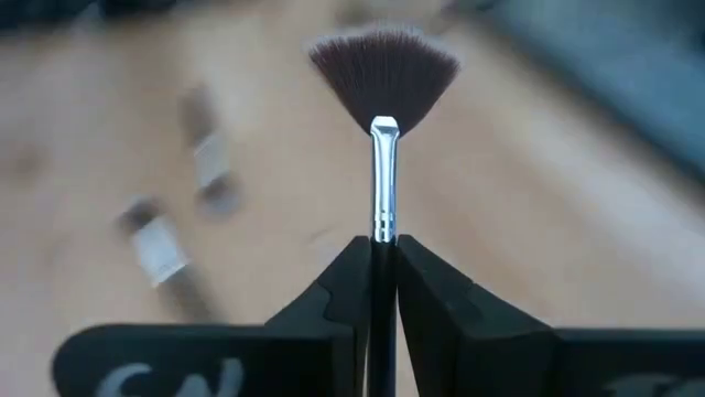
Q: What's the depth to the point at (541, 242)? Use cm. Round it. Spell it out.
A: Twenty-nine centimetres.
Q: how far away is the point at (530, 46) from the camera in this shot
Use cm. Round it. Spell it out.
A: Forty-five centimetres.
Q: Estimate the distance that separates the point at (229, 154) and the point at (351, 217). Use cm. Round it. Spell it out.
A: Twelve centimetres.
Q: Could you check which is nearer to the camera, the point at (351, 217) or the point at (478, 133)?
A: The point at (351, 217).
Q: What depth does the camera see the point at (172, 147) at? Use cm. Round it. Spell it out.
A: Thirty-one centimetres.
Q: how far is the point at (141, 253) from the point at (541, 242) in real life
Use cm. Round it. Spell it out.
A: Thirty centimetres.
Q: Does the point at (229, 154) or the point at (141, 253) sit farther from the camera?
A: The point at (229, 154).
